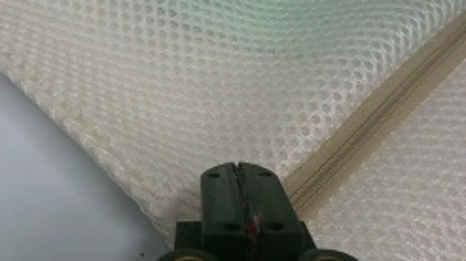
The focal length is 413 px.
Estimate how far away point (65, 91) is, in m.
0.126
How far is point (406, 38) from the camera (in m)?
0.137
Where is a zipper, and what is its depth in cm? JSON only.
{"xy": [385, 114], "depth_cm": 12.7}
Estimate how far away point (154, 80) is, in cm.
13.6
